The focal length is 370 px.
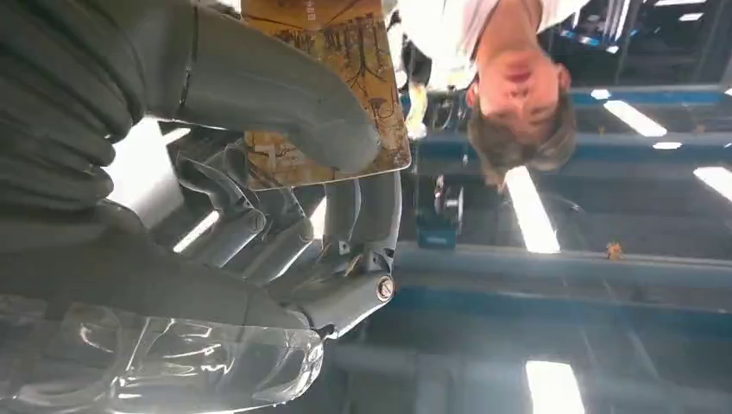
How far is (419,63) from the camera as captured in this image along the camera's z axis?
6.504ft

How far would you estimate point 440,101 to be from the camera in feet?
6.84

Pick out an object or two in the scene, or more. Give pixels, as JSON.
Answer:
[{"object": "card", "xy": [367, 65]}]
